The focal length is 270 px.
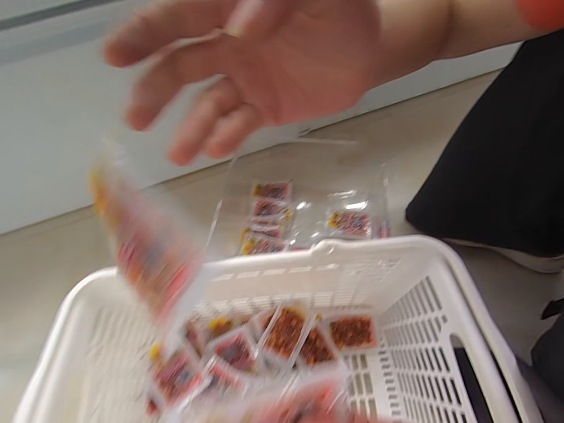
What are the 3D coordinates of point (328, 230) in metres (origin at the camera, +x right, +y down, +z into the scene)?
(0.094, 0.038, 0.543)

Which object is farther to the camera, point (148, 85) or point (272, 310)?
point (272, 310)

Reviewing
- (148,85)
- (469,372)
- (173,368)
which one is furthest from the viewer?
(173,368)

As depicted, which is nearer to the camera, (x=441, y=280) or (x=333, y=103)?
(x=333, y=103)

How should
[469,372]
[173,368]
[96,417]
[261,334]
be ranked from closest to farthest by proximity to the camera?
1. [469,372]
2. [96,417]
3. [173,368]
4. [261,334]

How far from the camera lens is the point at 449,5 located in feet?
0.78

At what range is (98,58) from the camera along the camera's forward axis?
0.42m

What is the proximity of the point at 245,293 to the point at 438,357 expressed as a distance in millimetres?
270

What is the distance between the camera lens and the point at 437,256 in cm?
28.9

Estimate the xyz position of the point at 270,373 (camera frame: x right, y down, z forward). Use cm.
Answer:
(-1.7, 24.4, 40.0)

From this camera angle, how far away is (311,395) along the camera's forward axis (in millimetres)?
137

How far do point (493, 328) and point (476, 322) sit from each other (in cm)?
1.4

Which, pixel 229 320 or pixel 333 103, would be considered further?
pixel 229 320

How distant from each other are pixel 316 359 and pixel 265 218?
272 mm

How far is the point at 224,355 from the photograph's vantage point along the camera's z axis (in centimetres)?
39.4

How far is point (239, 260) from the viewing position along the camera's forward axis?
0.31 meters

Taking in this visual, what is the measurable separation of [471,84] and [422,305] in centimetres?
64.5

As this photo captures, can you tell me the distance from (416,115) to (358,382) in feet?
2.01

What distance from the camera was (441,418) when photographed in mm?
308

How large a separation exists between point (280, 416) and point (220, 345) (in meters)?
0.30

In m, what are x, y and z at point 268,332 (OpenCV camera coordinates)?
(-0.021, 0.187, 0.409)

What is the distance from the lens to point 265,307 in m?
0.43

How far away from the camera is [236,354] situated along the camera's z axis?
399mm
